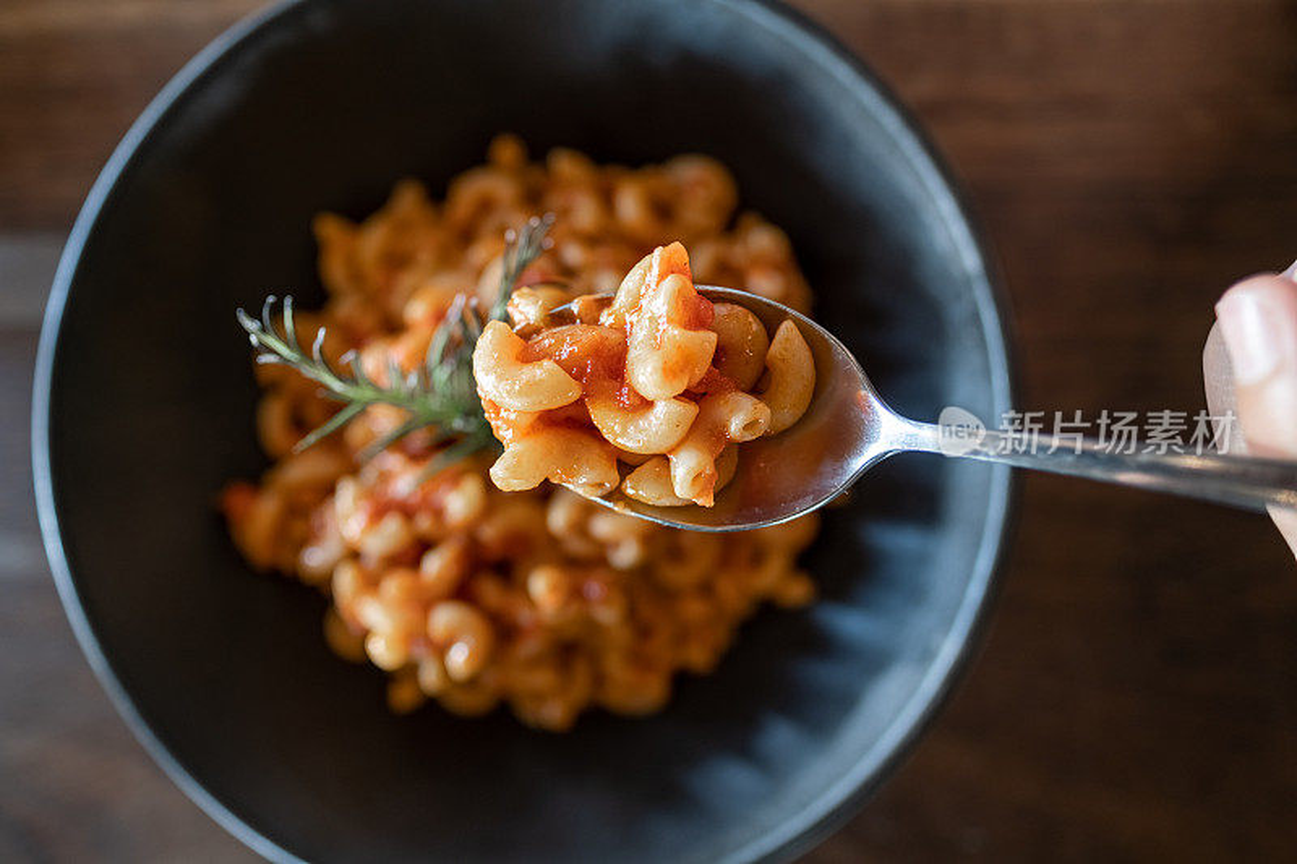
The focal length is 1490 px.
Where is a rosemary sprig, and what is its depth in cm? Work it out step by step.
Location: (417, 386)
Opposite edges: (258, 360), (543, 250)
Size in the image = √((543 - 258)² + (360 - 250)²) = 305 px
Real size ≈ 6.2 cm
Depth = focal length × real size / size in the image = 1490 × 6.2 / 305 = 30.3 cm
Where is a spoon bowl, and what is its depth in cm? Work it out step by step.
Location: (795, 451)
Opposite edges: (704, 529), (860, 367)
Size in the image = √((860 - 704)² + (529 - 367)²) = 225 px
Real size ≈ 4.0 cm
Depth = focal length × real size / size in the image = 1490 × 4.0 / 225 = 26.5 cm
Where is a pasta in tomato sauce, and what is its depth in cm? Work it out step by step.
Location: (543, 545)
Opposite edges: (461, 710), (587, 161)
Size in the image = √((587 - 461)² + (710 - 161)²) = 563 px
Real size ≈ 12.6 cm
Depth = focal length × real size / size in the image = 1490 × 12.6 / 563 = 33.3 cm
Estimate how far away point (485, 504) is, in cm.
32.2
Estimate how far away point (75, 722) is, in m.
0.356
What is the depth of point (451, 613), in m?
0.316
